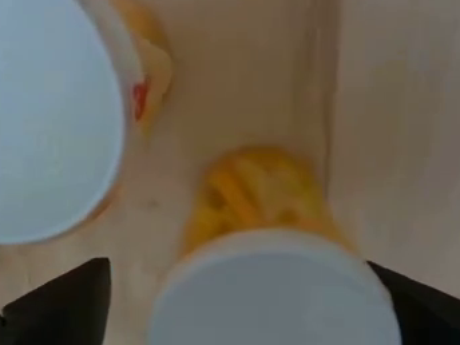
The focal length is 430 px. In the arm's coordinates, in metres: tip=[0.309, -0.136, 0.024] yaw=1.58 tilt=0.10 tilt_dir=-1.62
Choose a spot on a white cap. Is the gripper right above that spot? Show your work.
White cap: pixel (276, 342)
Spot straight below the gripper: (237, 284)
Gap right in the image ≈ 0.007 m
Gap up in the image ≈ 0.008 m, after correcting for the viewing angle (in raw pixels, the point is below the landing spot)
Image right, in the arm's axes = (cos(yaw), sin(yaw)) = (cos(1.58), sin(1.58)) = (-0.009, 1.000)
Image up, in the arm's axes = (-sin(yaw), cos(yaw)) = (-1.000, -0.009)
Move = gap right × image right + gap up × image up = 0.007 × (-0.009, 1.000) + 0.008 × (-1.000, -0.009) = (-0.008, 0.007) m
New position = tip + move = (0.309, -0.136) + (-0.008, 0.007) = (0.301, -0.129) m
Length of the move = √((-0.008)² + 0.007²) = 0.011 m
Lined up (within 0.02 m)? 0.011 < 0.02, so yes
